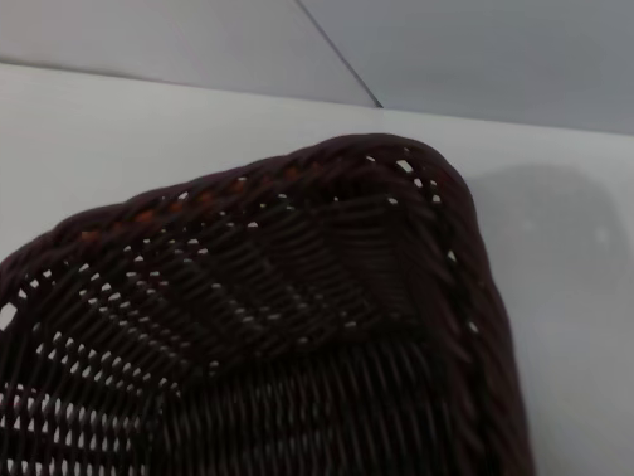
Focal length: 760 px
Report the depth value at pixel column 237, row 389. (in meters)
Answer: Approximately 0.406 meters.
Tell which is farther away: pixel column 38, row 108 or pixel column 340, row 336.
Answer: Pixel column 38, row 108 is further away.
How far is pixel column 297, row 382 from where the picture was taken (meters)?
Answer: Maybe 0.393 meters.
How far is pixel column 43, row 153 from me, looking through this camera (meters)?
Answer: I'd say 0.551 meters.
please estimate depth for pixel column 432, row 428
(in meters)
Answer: Close to 0.357 meters.
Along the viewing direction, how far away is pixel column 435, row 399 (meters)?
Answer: About 0.364 meters.
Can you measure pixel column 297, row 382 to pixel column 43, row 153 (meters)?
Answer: Approximately 0.278 meters.
